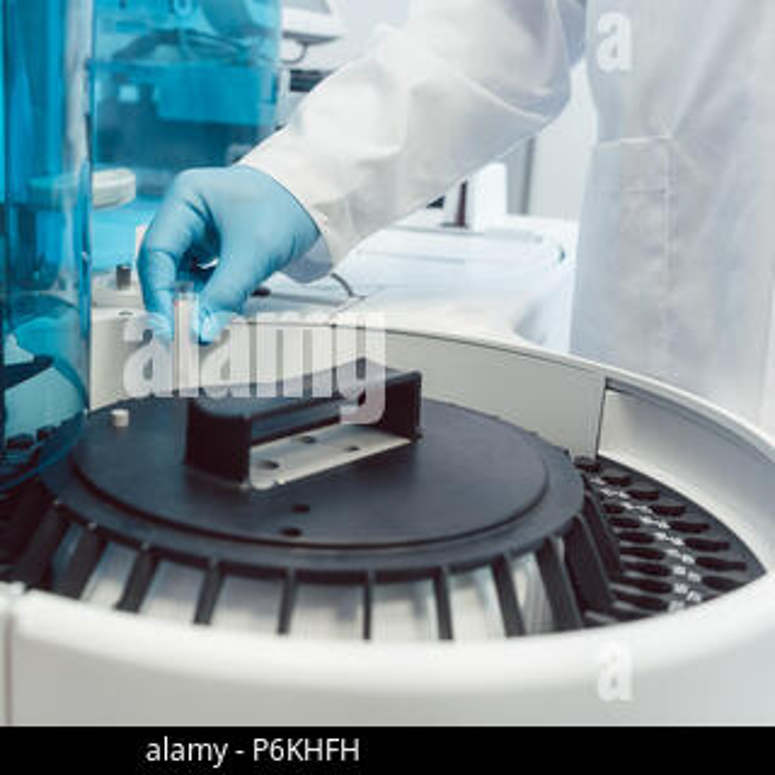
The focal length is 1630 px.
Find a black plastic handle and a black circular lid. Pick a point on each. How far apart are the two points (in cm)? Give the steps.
Black plastic handle: at (294, 415), depth ≈ 75.7 cm
Black circular lid: at (328, 509), depth ≈ 70.5 cm
Difference across the image ≈ 4.2 cm
Depth difference = 75.7 - 70.5 = 5.2 cm
Total distance = sqrt(difference across the image^2 + depth difference^2) = sqrt(4.2^2 + 5.2^2) = 6.7 cm
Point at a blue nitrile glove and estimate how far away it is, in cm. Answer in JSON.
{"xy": [221, 238], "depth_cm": 119.0}
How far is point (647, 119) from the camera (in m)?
1.295
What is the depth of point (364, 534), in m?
0.679
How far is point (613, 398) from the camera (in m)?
0.897
